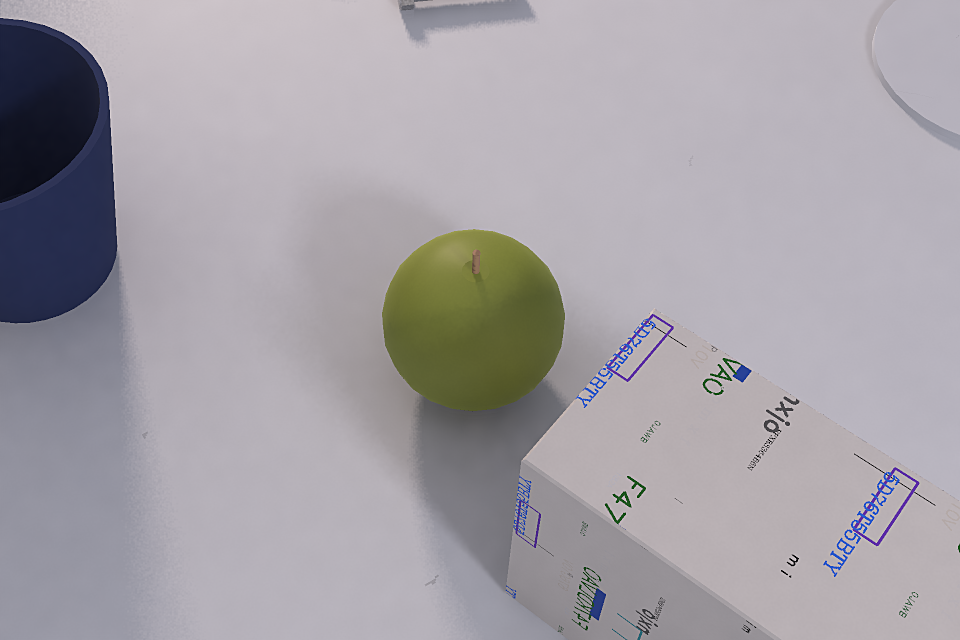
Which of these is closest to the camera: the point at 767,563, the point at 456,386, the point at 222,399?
the point at 767,563

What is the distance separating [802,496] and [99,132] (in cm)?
25.2

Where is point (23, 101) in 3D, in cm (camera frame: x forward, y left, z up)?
(47.2, 16.9, 8.1)

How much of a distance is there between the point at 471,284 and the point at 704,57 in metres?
0.204

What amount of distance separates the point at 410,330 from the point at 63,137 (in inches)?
6.45

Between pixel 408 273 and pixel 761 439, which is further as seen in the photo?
pixel 408 273

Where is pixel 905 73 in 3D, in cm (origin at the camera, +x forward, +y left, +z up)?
(55.3, -18.5, 10.7)

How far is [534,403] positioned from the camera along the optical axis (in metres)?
0.460

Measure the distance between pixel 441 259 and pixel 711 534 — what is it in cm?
14.1

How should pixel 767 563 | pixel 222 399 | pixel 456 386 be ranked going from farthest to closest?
1. pixel 222 399
2. pixel 456 386
3. pixel 767 563

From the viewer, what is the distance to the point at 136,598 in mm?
415

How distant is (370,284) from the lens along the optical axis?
1.598ft

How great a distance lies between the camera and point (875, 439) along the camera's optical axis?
45.6 cm

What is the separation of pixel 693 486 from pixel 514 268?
0.115 meters

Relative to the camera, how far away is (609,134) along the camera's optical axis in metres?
0.533

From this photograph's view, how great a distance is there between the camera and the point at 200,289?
0.484m

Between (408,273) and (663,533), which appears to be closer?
(663,533)

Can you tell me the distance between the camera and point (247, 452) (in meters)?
0.446

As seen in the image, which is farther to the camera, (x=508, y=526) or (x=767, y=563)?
(x=508, y=526)

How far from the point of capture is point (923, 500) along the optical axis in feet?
1.106

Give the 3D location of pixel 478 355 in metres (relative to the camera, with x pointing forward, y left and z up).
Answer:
(0.415, 0.000, -0.012)

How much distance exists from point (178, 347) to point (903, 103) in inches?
12.55

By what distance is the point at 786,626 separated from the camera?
31.7 cm
